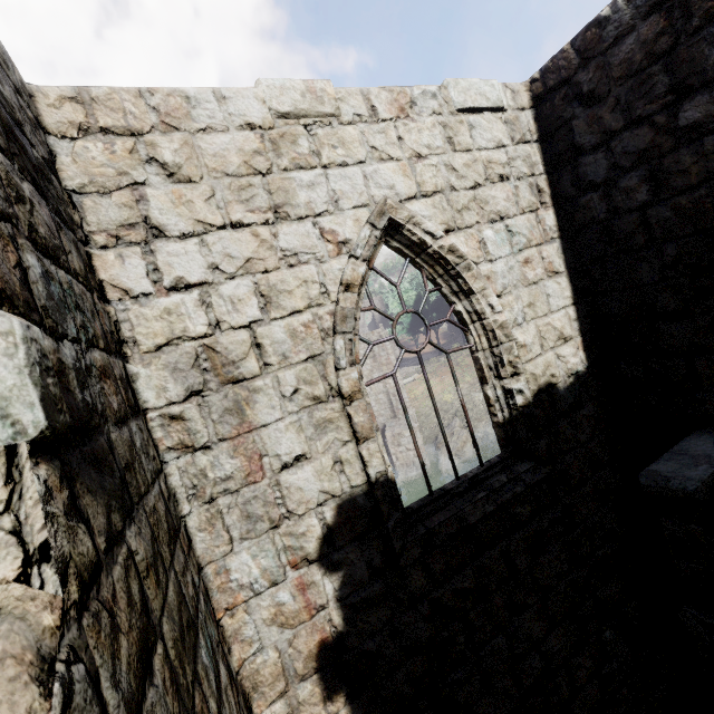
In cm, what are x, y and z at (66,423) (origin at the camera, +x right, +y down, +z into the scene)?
(-86, 20, 106)

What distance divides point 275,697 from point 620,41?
679 centimetres

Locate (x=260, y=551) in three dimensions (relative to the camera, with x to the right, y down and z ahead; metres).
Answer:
(-0.78, 1.57, 2.88)

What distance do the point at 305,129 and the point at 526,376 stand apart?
3475mm

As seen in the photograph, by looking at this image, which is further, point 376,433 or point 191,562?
point 376,433

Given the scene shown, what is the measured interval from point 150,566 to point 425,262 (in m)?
3.45

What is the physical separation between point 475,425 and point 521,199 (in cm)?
2423

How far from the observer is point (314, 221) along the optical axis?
10.8 ft

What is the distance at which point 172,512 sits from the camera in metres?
2.40

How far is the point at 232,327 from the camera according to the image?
9.61ft

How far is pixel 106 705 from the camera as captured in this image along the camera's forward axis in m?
0.89

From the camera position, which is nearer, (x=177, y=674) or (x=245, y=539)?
(x=177, y=674)

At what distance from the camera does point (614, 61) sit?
3695 mm

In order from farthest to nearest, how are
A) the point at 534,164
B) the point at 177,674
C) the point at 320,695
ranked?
1. the point at 534,164
2. the point at 320,695
3. the point at 177,674

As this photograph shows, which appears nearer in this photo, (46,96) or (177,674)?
(177,674)

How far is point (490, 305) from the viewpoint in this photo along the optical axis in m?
3.96

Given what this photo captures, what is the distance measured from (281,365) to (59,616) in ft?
7.53

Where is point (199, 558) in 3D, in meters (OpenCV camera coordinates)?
(-1.18, 1.50, 2.66)

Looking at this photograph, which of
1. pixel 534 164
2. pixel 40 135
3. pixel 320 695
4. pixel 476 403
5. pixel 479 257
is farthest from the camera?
pixel 476 403

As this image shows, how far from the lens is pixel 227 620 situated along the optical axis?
273 cm

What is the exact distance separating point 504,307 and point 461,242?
90cm

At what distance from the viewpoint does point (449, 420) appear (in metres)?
28.4

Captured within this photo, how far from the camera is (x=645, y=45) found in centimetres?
345
